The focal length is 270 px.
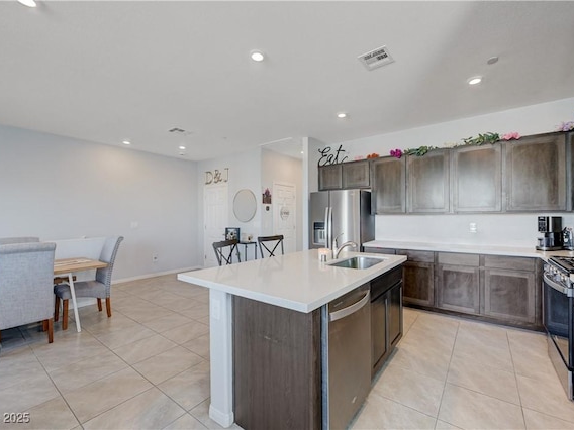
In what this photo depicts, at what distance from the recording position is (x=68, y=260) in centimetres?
379

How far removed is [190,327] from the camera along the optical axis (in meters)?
3.28

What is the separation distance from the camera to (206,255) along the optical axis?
22.1 ft

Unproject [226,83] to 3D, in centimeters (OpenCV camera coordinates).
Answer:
(-62, -137, 286)

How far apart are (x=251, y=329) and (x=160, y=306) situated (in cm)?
299

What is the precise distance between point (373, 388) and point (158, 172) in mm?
5871

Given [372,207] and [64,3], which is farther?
[372,207]

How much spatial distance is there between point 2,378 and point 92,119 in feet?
10.5

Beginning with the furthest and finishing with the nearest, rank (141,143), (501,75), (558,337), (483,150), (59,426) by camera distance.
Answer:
1. (141,143)
2. (483,150)
3. (501,75)
4. (558,337)
5. (59,426)

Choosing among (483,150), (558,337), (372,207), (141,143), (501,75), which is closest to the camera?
(558,337)

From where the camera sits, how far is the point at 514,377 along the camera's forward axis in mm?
2151

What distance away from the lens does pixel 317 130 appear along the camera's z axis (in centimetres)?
441

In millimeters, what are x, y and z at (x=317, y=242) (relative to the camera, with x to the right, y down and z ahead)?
(530, 471, 4621)

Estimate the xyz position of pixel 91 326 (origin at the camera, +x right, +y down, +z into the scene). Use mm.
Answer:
(-2321, 1330, 3347)

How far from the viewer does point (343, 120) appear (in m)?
3.91

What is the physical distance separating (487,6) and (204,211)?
624 cm

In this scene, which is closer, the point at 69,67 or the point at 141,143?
the point at 69,67

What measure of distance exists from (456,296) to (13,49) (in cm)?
506

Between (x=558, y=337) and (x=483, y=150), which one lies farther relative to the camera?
(x=483, y=150)

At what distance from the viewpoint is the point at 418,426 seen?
5.56ft

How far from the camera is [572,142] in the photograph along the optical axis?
2892 mm

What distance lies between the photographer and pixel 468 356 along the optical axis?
8.13 ft

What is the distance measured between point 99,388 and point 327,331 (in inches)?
76.7
